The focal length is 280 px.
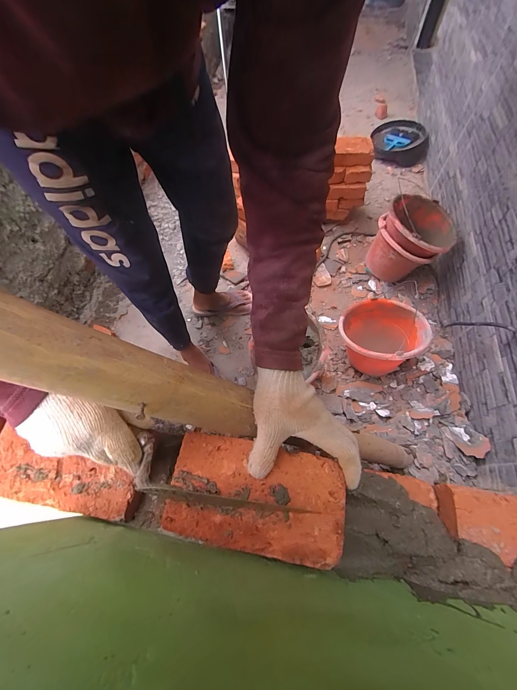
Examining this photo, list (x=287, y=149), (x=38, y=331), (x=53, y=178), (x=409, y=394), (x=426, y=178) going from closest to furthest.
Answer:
1. (x=38, y=331)
2. (x=287, y=149)
3. (x=53, y=178)
4. (x=409, y=394)
5. (x=426, y=178)

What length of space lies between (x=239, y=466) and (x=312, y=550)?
0.362 feet

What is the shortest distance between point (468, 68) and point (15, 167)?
5.337 feet

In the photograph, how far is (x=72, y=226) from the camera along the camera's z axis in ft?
1.607

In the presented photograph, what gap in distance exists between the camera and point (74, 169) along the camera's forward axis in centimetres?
41.4

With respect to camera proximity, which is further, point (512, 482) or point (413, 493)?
point (512, 482)

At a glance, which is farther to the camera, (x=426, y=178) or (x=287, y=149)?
(x=426, y=178)

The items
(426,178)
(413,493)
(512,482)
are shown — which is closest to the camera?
(413,493)

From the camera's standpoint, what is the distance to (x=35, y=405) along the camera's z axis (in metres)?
0.248

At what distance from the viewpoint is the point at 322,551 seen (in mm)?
280

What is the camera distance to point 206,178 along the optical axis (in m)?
0.553

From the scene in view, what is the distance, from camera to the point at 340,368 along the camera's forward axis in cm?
94.7

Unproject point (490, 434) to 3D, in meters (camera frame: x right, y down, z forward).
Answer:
(0.604, 0.232, 0.718)

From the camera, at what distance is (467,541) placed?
34.5 centimetres

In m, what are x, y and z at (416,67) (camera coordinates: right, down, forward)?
(1.067, -1.876, 1.863)

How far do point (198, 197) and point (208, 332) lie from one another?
54.0cm

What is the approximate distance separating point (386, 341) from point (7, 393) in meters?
0.873

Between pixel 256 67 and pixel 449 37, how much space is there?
186.1cm

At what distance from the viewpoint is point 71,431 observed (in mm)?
249

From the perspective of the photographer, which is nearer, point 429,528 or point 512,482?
point 429,528

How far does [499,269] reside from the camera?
77.6 centimetres

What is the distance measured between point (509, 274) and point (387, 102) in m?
1.681

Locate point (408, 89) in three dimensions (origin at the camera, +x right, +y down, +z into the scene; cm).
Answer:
(96.1, -163.9, 176.8)
